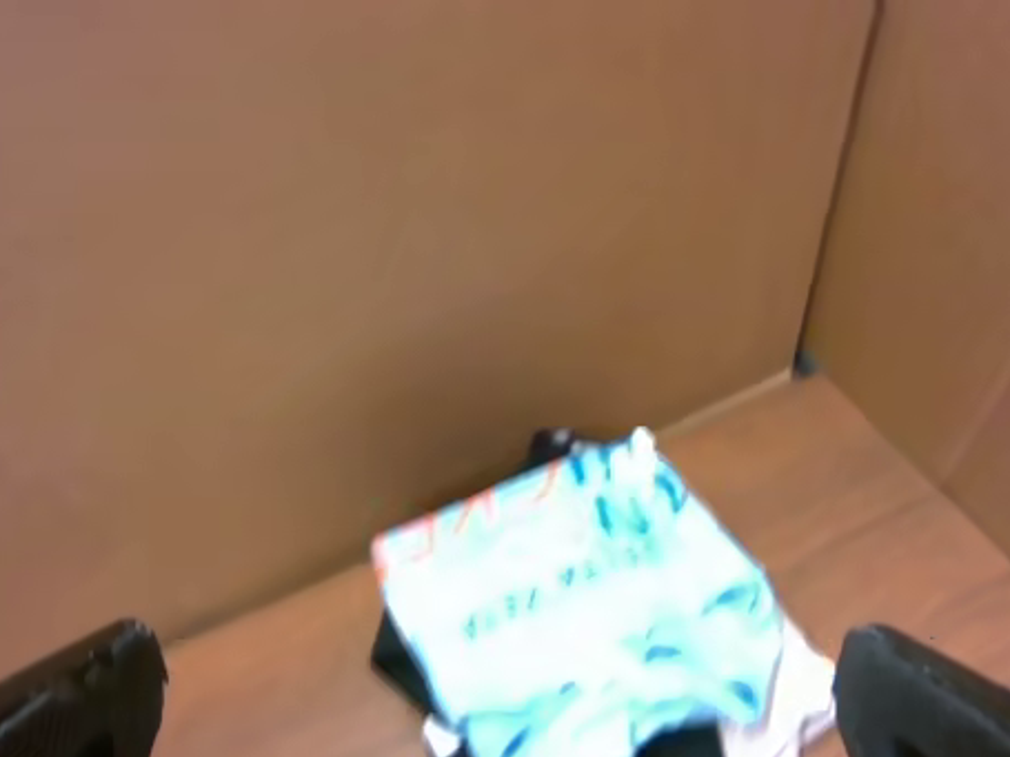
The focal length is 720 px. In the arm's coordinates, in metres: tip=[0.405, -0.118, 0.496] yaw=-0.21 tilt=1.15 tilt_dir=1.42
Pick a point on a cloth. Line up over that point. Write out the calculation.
Cloth: pixel (580, 600)
Spot straight below the gripper: below the image
Gap right in the image ≈ 0.001 m
Gap up in the image ≈ 0.171 m
Image right, in the arm's axes = (cos(yaw), sin(yaw)) = (cos(-0.21), sin(-0.21)) = (0.978, -0.208)
Image up, in the arm's axes = (-sin(yaw), cos(yaw)) = (0.208, 0.978)
Move = gap right × image right + gap up × image up = 0.001 × (0.978, -0.208) + 0.171 × (0.208, 0.978) = (0.037, 0.167) m
Goal = tip + move = (0.405, -0.118) + (0.037, 0.167) = (0.442, 0.049) m
Distance to move = √(0.037² + 0.167²) = 0.171 m
Lined up already (within 0.02 m)? 0.171 ≥ 0.02, so no
